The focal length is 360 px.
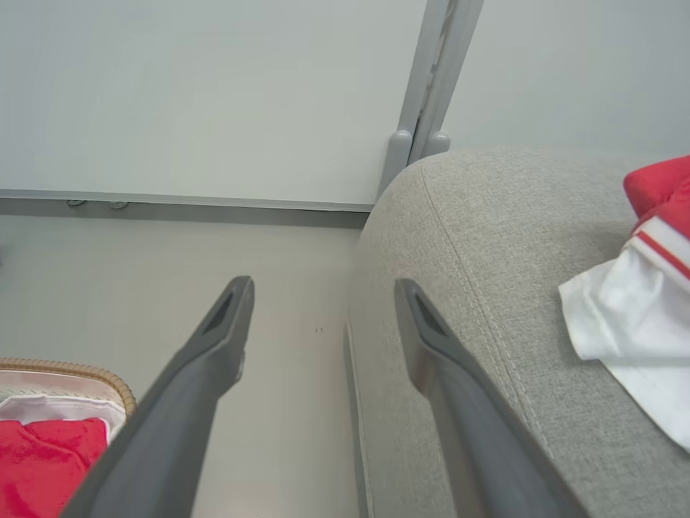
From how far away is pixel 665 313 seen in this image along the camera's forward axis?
0.583 ft

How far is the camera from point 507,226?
0.890 feet

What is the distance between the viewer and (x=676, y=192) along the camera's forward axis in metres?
0.19

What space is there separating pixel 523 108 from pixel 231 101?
48.6 cm

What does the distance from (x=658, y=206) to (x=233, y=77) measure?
536 millimetres

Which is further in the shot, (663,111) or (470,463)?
(663,111)

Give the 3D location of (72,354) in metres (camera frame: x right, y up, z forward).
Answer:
(-0.413, -0.145, 0.492)

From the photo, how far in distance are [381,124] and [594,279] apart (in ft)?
1.58

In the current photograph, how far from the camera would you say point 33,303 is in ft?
1.77

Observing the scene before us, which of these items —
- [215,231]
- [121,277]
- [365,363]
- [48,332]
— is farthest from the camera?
[215,231]

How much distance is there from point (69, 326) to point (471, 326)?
0.60m

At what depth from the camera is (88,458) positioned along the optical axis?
331 mm

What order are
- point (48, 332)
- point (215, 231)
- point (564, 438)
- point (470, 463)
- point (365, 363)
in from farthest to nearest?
point (215, 231) > point (48, 332) > point (365, 363) > point (564, 438) > point (470, 463)

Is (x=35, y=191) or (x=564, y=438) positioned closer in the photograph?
(x=564, y=438)

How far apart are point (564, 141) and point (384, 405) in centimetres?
62.0

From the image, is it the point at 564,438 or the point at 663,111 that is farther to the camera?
the point at 663,111

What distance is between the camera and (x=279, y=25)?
48.8cm

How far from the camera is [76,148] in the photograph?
1.872 ft

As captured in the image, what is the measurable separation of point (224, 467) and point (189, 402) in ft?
1.45

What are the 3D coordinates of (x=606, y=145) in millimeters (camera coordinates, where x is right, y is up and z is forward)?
(481, 209, 685)

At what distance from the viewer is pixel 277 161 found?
63.4cm

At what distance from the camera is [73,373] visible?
33.2 centimetres

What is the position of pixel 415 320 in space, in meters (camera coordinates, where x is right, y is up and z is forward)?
(0.018, -0.016, 0.092)
